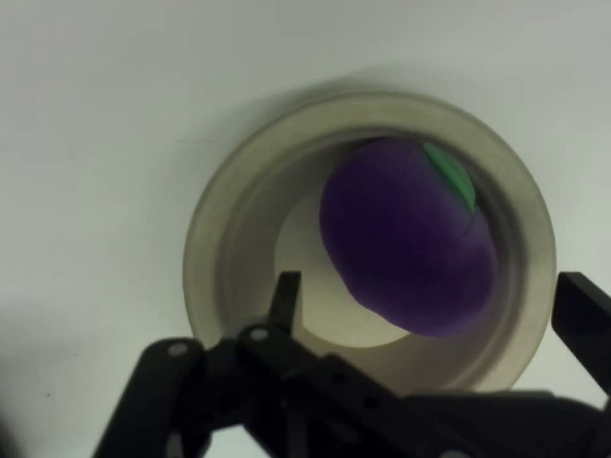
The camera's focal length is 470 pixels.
- Is the point at 586,115 in front of the point at 301,112, as seen from the camera? Write 1 for yes and 0 for no.
= 0
- What's the z-distance of the toy at 401,236 from the camera (mm)? A rough figure will do.
= 168
- Which sits in front relative to the camera, the point at 433,198 or the point at 447,415?
= point at 447,415
- Is distance camera to the point at 484,164 smaller than 100 mm? Write 1 for yes and 0 for no.
= 0
- Less than 100 mm from the camera: is that where the point at 429,437 is? Write 1 for yes and 0 for no.
= 1
- Where along the depth axis is the point at 544,273, counting from the camera (mm)? A rough figure will do.
= 195
- How much distance lies between the toy at 401,236 and the point at 544,273, point to point (mm)? A rough figure will do.
= 75
